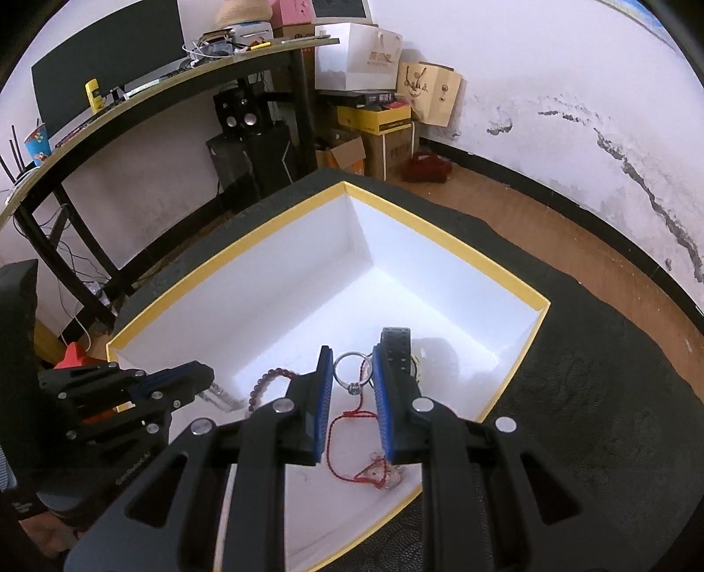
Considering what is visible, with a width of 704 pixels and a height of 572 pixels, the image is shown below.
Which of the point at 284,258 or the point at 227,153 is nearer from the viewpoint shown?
the point at 284,258

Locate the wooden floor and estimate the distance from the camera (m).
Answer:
(550,229), 1.033 m

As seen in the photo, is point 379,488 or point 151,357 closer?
point 379,488

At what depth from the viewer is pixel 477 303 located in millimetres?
233

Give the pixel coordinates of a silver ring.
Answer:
(350, 372)

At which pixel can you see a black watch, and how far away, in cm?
(396, 348), 20.9 cm

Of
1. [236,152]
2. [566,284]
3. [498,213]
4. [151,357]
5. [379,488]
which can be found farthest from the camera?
[498,213]

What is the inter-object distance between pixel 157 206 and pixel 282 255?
44.30 inches

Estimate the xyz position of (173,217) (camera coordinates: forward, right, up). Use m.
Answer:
(1.058, -0.866, 0.341)

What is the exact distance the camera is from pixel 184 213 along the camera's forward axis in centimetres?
109.1

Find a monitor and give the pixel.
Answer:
[110,66]

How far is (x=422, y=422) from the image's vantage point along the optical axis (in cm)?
7.2

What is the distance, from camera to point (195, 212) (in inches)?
44.34

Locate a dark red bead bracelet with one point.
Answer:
(269, 381)

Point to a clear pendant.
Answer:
[352,423]

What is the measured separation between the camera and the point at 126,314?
325mm

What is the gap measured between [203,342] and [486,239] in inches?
15.94

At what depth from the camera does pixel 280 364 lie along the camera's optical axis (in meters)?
0.27

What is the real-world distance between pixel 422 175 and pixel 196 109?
1140mm

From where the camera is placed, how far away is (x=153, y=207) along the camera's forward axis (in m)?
0.95

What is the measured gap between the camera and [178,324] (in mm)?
226

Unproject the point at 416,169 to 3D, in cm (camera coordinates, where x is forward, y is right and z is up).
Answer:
(127.4, 32.5, 61.5)

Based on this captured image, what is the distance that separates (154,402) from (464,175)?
1.59 m
